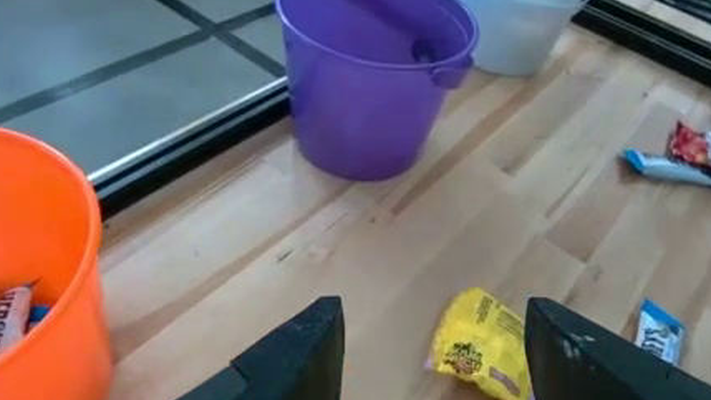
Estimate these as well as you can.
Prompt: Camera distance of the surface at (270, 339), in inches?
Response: 3.3 inches

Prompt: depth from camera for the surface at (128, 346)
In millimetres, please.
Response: 313 millimetres

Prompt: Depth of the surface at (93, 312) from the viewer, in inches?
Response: 9.3 inches

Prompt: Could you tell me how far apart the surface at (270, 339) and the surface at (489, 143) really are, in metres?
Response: 0.432 metres

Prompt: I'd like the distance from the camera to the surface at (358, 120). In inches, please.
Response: 15.0 inches

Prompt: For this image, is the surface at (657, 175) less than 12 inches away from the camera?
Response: nope

